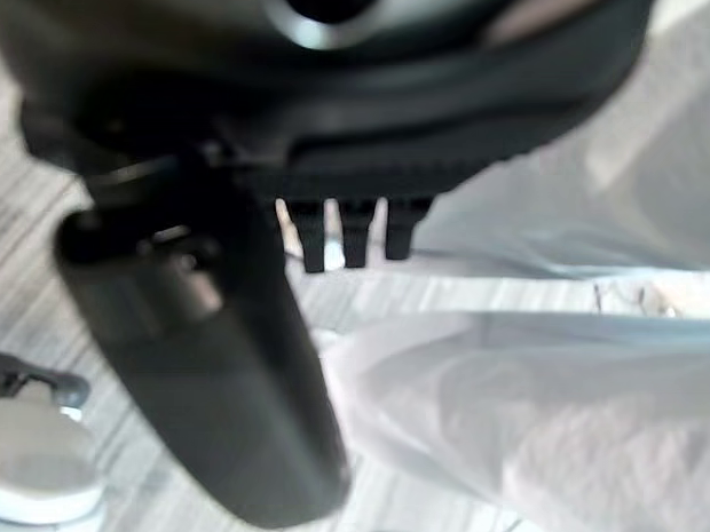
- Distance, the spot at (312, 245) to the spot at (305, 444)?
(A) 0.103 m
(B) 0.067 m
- (B) 0.067 m
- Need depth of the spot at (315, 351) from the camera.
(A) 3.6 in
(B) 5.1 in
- (A) 3.6 in
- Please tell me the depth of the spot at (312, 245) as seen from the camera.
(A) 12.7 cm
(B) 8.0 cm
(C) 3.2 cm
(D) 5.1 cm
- (A) 12.7 cm
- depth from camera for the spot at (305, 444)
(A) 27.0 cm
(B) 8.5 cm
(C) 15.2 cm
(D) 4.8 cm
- (B) 8.5 cm
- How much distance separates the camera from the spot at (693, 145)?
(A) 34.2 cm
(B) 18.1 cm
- (B) 18.1 cm
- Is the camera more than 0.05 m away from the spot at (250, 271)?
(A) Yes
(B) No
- (A) Yes
